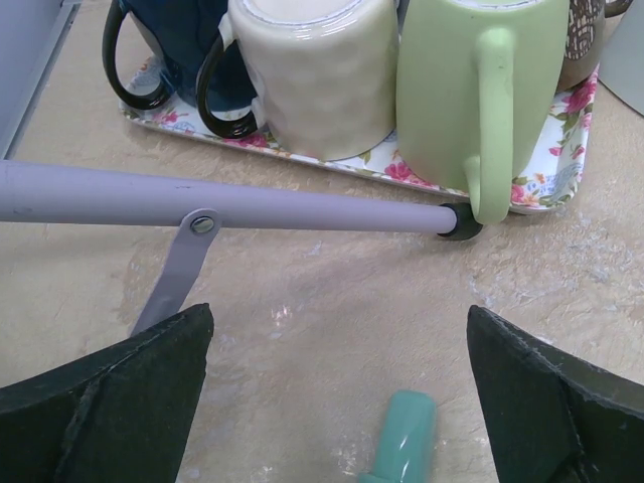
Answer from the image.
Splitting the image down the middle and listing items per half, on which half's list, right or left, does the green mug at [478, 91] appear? Right
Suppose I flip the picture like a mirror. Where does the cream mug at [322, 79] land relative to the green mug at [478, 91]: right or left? Right
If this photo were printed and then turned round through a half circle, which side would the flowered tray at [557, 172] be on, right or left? Left
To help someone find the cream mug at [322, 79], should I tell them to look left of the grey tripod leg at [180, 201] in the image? No
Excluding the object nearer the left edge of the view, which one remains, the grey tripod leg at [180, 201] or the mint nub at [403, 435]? The mint nub
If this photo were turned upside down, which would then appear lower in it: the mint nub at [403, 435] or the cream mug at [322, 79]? The cream mug
